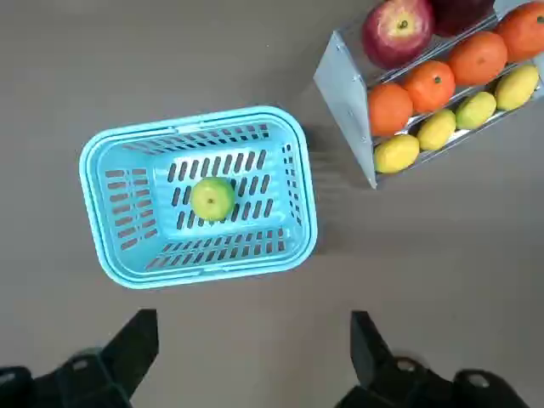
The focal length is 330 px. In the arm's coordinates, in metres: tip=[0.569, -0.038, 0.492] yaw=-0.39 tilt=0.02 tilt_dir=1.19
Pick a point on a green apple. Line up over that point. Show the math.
Green apple: at (212, 200)
Going straight down, the gripper lands at: (273, 208)
Offset right in the image ≈ -0.104 m
Offset up in the image ≈ 0.022 m
Image right, in the arm's axes = (cos(yaw), sin(yaw)) = (cos(-0.39), sin(-0.39)) = (0.925, -0.380)
Image up, in the arm's axes = (-sin(yaw), cos(yaw)) = (0.380, 0.925)
Move = offset right × image right + offset up × image up = -0.104 × (0.925, -0.380) + 0.022 × (0.380, 0.925) = (-0.088, 0.060) m
Goal = tip + move = (0.569, -0.038) + (-0.088, 0.060) = (0.481, 0.022) m
Length of the move = √((-0.088)² + 0.060²) = 0.107 m
Lined up already (within 0.02 m)? 0.107 ≥ 0.02, so no
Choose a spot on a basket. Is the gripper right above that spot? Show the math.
Basket: at (110, 228)
Going straight down, the gripper lands at: (273, 208)
Offset right in the image ≈ -0.243 m
Offset up in the image ≈ -0.012 m
Image right, in the arm's axes = (cos(yaw), sin(yaw)) = (cos(-0.39), sin(-0.39)) = (0.925, -0.380)
Image up, in the arm's axes = (-sin(yaw), cos(yaw)) = (0.380, 0.925)
Move = offset right × image right + offset up × image up = -0.243 × (0.925, -0.380) + (-0.012) × (0.380, 0.925) = (-0.229, 0.081) m
Goal = tip + move = (0.569, -0.038) + (-0.229, 0.081) = (0.340, 0.043) m
Length of the move = √((-0.229)² + 0.081²) = 0.243 m
Lined up (within 0.02 m)? 0.243 ≥ 0.02, so no
